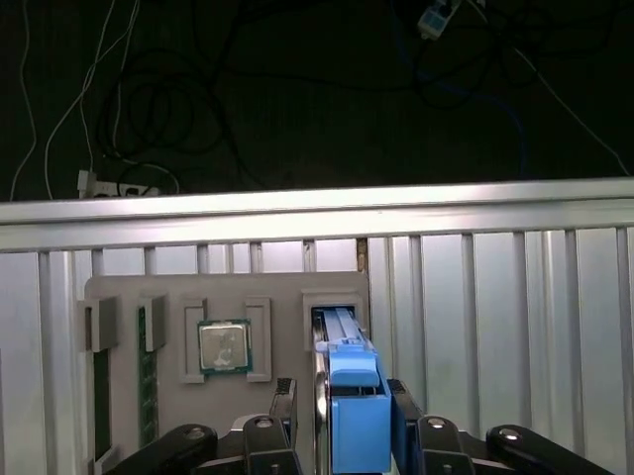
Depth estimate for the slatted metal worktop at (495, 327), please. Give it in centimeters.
Somewhere near 29.7 centimeters.

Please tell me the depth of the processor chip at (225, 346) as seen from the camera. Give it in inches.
Roughly 10.7 inches from the viewpoint.

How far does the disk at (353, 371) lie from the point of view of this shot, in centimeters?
Roughly 13.3 centimeters.

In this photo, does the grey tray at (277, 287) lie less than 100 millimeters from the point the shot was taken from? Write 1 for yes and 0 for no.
0

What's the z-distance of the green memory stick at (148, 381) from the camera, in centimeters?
It's roughly 26.8 centimeters from the lens.

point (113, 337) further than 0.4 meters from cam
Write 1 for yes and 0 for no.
0

